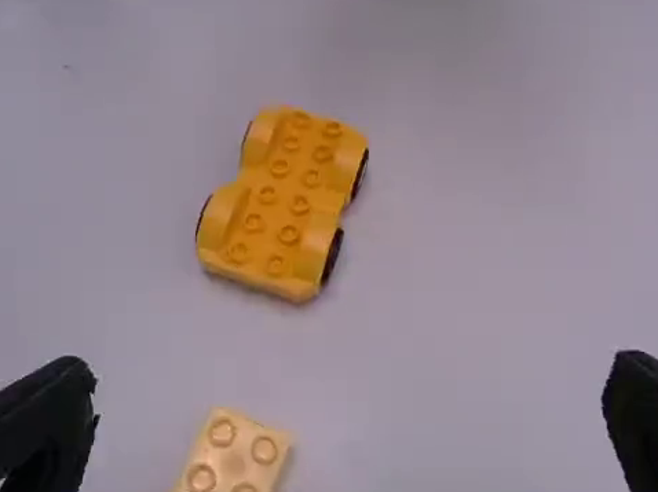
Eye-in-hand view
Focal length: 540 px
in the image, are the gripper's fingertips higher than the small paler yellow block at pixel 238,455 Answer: Yes.
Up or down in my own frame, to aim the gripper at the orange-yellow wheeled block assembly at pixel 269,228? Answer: Down.
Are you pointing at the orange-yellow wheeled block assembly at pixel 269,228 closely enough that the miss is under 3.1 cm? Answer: No.
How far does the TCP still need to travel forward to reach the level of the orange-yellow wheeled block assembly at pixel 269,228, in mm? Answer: 136 mm.
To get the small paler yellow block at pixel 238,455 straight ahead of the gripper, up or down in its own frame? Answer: Down.
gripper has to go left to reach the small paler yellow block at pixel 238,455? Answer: Yes.
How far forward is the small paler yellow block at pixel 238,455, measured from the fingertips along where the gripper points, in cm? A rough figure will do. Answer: 6 cm.
